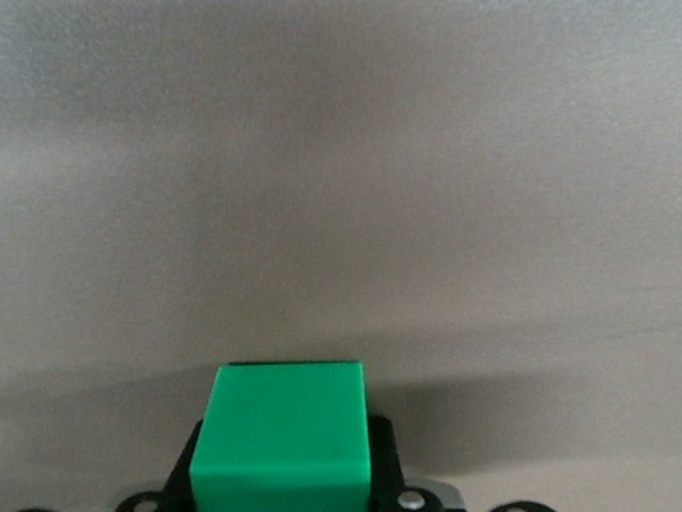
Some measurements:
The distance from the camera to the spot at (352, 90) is 12 centimeters.
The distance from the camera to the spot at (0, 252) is 14 centimeters.
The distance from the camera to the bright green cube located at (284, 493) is 11 centimeters.
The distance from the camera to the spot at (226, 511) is 12 centimeters.
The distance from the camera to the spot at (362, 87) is 12 centimeters.
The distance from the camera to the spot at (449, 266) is 13 centimeters.
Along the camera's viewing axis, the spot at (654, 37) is 11 centimeters out.
